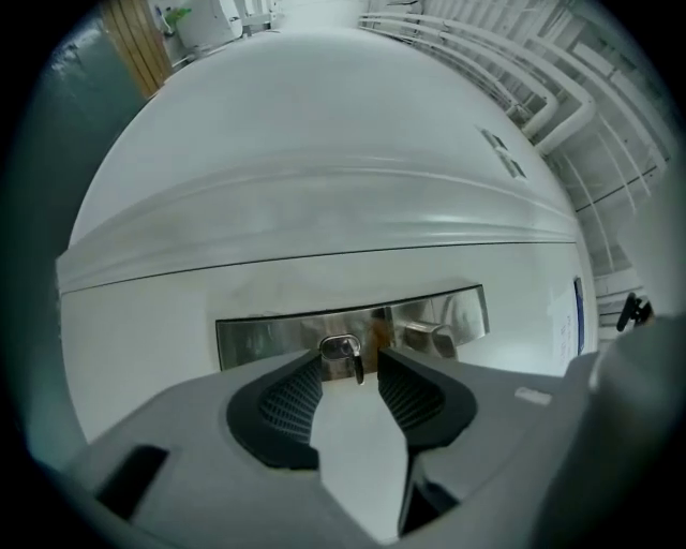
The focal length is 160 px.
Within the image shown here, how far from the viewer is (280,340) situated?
0.146m

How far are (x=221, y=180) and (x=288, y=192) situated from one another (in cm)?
9.4

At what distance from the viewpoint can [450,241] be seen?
0.219 meters

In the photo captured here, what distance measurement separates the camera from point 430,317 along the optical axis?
178 mm

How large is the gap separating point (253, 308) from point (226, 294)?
1.32 inches

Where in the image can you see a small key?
[355,367]

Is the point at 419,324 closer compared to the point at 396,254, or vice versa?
the point at 419,324

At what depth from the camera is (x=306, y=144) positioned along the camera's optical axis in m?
0.201

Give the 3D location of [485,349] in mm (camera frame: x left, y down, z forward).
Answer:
(-219, 118, 195)

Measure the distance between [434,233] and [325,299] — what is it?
176 mm

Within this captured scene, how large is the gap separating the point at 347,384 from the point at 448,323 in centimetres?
14.3

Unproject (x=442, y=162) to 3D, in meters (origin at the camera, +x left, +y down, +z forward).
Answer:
(-0.190, -0.220, 0.254)

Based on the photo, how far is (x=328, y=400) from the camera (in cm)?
14.5

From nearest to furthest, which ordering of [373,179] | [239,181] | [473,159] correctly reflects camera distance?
[239,181] < [373,179] < [473,159]

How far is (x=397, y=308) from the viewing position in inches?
6.74

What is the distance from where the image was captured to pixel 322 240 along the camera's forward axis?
17.3cm

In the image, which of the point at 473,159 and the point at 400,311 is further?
the point at 473,159

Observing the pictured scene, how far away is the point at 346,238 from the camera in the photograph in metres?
0.180

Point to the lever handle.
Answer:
[431,339]

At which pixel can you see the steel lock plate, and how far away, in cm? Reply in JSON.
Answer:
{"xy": [257, 339], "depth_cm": 14.2}
